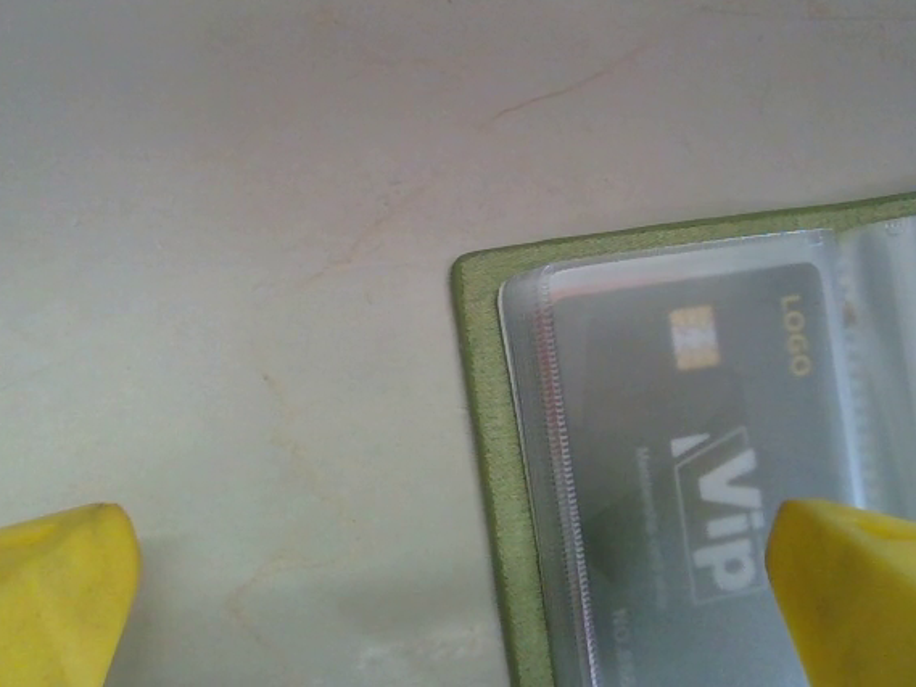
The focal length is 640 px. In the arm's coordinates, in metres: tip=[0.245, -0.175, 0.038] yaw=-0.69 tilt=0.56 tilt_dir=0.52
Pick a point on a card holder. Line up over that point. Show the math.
Card holder: pixel (486, 478)
Going straight down, the gripper lands at: (423, 498)
Error right in the picture ≈ 0.012 m
Error up in the picture ≈ 0.003 m
Picture right, in the arm's axes = (cos(yaw), sin(yaw)) = (cos(-0.69), sin(-0.69)) = (0.771, -0.637)
Picture up, in the arm's axes = (-sin(yaw), cos(yaw)) = (0.637, 0.771)
Move = error right × picture right + error up × picture up = 0.012 × (0.771, -0.637) + 0.003 × (0.637, 0.771) = (0.011, -0.005) m
Target = tip + move = (0.245, -0.175) + (0.011, -0.005) = (0.256, -0.180) m
Length of the move = √(0.011² + (-0.005)²) = 0.012 m
Lined up to begin with (within 0.02 m)? 0.012 < 0.02, so yes
